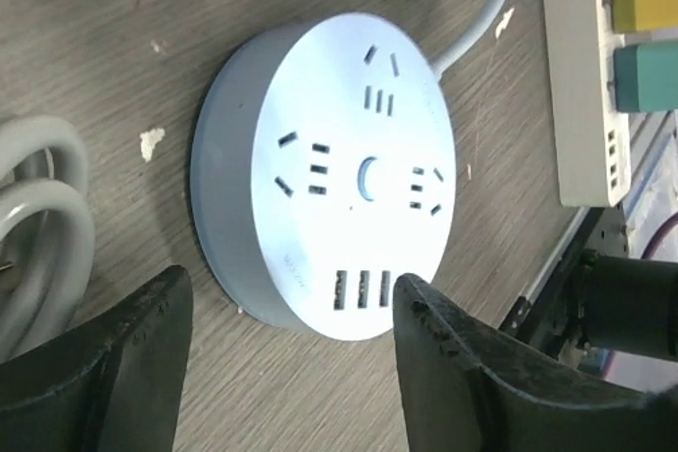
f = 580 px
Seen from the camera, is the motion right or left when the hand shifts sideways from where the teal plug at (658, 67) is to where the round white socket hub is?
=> Left.
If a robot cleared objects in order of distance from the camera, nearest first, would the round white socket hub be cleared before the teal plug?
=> Yes.
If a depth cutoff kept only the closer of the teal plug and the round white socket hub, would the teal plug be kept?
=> No.
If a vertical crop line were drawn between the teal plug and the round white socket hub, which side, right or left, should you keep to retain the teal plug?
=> Right.
